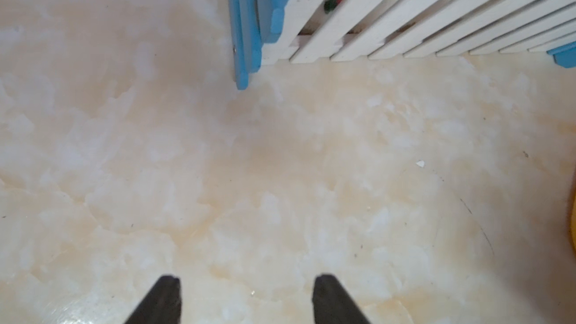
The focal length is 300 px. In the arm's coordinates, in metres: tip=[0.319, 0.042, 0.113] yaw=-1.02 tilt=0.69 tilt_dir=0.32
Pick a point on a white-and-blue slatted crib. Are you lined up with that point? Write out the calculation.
White-and-blue slatted crib: at (458, 1)
Going straight down, the gripper lands at: (213, 239)
Gap right in the image ≈ 0.118 m
Gap up in the image ≈ 0.121 m
Image right, in the arm's axes = (cos(yaw), sin(yaw)) = (cos(-1.02), sin(-1.02)) = (0.523, -0.852)
Image up, in the arm's axes = (-sin(yaw), cos(yaw)) = (0.852, 0.523)
Move = gap right × image right + gap up × image up = 0.118 × (0.523, -0.852) + 0.121 × (0.852, 0.523) = (0.165, -0.037) m
Target = tip + move = (0.319, 0.042) + (0.165, -0.037) = (0.484, 0.005) m
Distance to move = √(0.165² + (-0.037)²) = 0.169 m
Lined up (within 0.02 m)? 0.169 ≥ 0.02, so no
